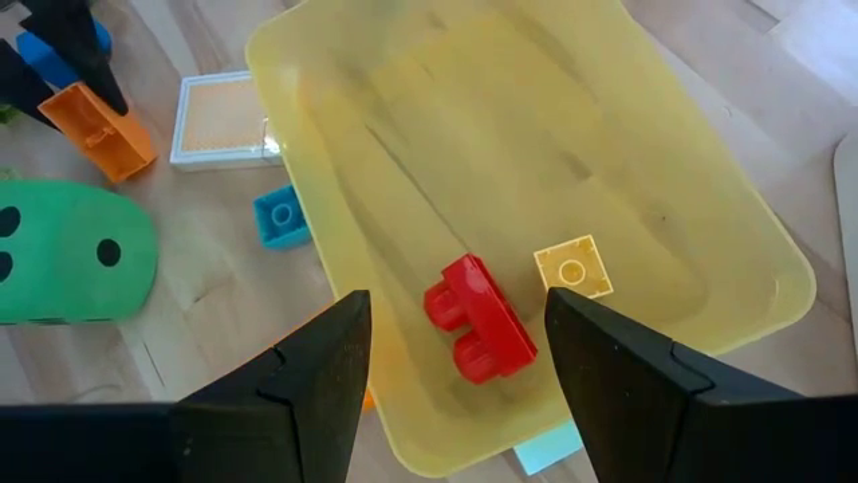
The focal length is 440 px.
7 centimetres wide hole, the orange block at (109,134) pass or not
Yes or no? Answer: yes
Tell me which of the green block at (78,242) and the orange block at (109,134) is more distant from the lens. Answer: orange block
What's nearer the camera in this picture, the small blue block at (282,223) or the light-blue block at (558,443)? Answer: light-blue block
